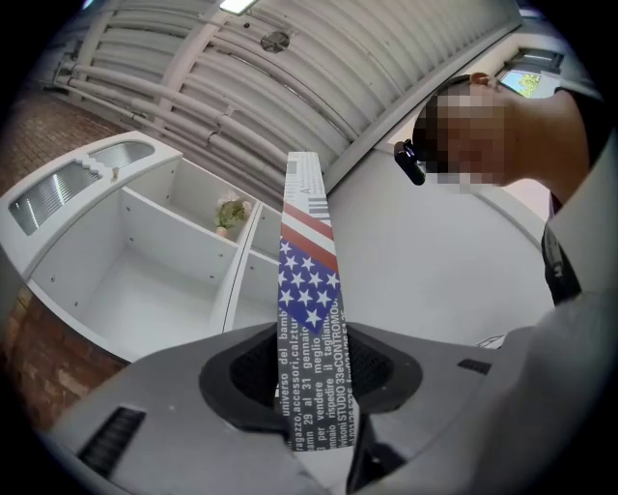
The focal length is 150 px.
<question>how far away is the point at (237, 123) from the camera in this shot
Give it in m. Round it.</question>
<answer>0.99 m</answer>
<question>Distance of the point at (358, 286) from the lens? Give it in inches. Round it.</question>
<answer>31 in</answer>
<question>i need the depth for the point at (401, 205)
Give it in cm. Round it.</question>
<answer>75 cm</answer>
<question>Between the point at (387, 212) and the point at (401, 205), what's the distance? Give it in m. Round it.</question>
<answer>0.09 m</answer>
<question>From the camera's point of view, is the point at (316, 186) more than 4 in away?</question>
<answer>yes</answer>
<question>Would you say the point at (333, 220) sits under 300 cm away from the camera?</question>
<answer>yes</answer>
